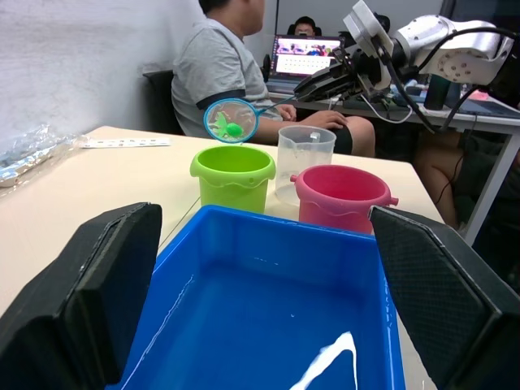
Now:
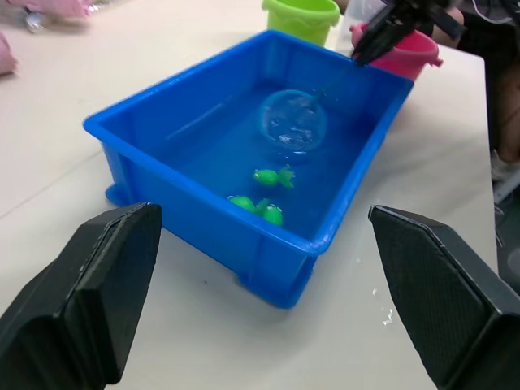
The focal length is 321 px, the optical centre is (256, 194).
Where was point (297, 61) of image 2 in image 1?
[245, 235]
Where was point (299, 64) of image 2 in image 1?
[248, 238]
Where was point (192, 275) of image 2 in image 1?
out of view
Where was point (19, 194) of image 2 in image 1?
out of view
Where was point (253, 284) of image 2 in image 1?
out of view
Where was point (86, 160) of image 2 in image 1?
out of view
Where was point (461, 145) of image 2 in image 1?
hidden
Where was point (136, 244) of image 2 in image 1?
on the gripper
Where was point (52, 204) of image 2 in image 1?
out of view
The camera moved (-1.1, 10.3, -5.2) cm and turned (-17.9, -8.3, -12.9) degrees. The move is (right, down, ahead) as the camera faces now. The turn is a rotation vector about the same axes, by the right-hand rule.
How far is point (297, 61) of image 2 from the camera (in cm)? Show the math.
Match in image 1: (245, 235)
Lens distortion: small
Corrected for the turn = (245, 235) rotated by (17.9, 8.3, 12.9) degrees = (294, 136)
Parallax in y = 136 - 61 = 75 px
Pixels from centre = 136 - 194 = -58 px
Depth = (focal length * move down - pixels from centre * move ahead) / parallax = (321 * 10.3 - (-58) * (-5.2)) / 75 = (3306.3 - 301.6) / 75 = 3004.7 / 75 = 40.1 cm
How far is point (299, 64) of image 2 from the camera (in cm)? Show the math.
Match in image 1: (248, 238)
Lens distortion: small
Corrected for the turn = (248, 238) rotated by (17.9, 8.3, 12.9) degrees = (296, 140)
Parallax in y = 140 - 64 = 76 px
Pixels from centre = 140 - 194 = -54 px
Depth = (focal length * move down - pixels from centre * move ahead) / parallax = (321 * 10.3 - (-54) * (-5.2)) / 76 = (3306.3 - 280.8) / 76 = 3025.5 / 76 = 39.8 cm
